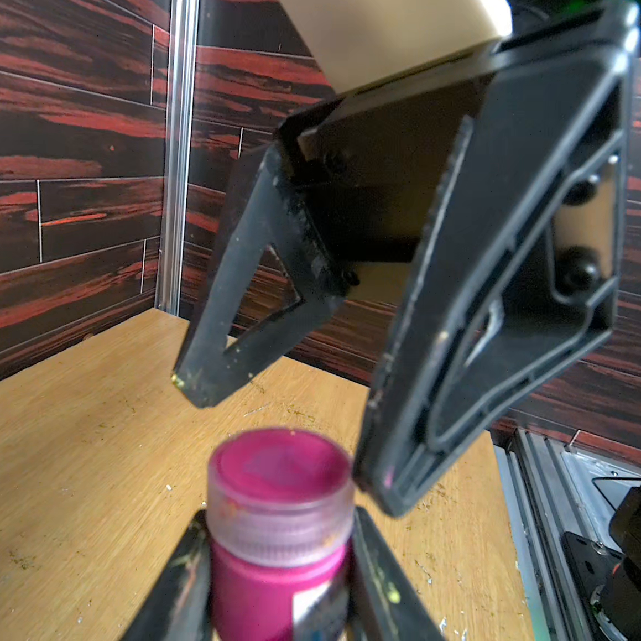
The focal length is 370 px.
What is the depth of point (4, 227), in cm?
46.7
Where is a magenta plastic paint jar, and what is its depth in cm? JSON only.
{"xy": [287, 600], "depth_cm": 6.9}
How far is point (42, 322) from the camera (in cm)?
56.3
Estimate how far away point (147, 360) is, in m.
0.62
